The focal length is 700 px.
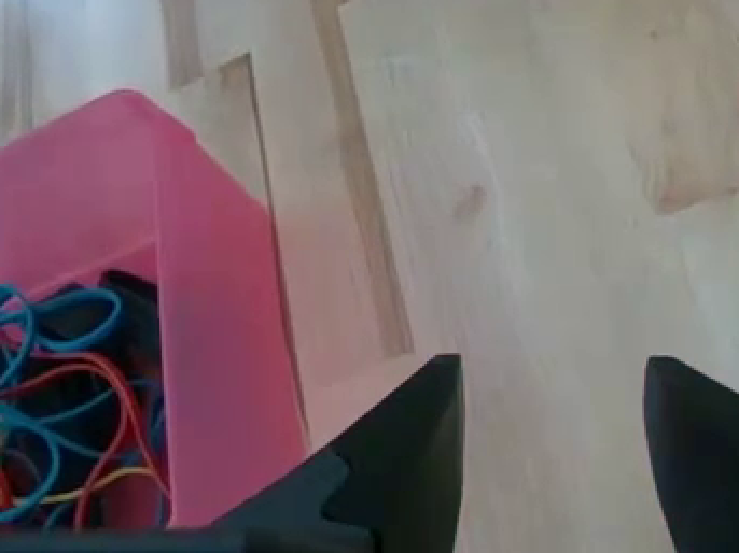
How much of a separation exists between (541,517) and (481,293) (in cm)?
7.1

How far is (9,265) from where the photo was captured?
0.310 m

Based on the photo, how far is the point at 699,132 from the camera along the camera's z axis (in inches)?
8.03

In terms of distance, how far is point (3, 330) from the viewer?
0.904 ft

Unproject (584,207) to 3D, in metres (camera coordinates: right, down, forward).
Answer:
(0.069, -0.022, 0.216)

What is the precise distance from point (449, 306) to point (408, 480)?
16.3 cm

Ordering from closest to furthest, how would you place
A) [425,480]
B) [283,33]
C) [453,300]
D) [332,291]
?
1. [425,480]
2. [453,300]
3. [332,291]
4. [283,33]

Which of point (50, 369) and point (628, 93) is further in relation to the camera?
point (50, 369)

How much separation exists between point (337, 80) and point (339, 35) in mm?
22

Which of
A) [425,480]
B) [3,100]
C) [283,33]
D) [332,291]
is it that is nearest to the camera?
[425,480]

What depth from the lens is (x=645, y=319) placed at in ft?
0.643

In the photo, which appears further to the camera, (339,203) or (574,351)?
(339,203)

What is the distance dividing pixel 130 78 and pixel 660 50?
0.240m

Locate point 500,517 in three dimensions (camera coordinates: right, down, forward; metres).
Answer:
(0.038, 0.070, 0.200)

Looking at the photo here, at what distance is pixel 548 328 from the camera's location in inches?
8.27

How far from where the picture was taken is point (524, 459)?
20.2cm

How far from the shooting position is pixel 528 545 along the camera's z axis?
194 millimetres

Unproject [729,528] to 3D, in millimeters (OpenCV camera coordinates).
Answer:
(40, 28, 72)

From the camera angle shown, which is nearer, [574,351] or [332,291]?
[574,351]

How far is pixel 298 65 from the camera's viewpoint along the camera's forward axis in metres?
0.295

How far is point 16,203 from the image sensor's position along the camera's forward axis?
27.5cm

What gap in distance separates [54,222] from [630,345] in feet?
0.715

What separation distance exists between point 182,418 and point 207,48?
19.7 cm
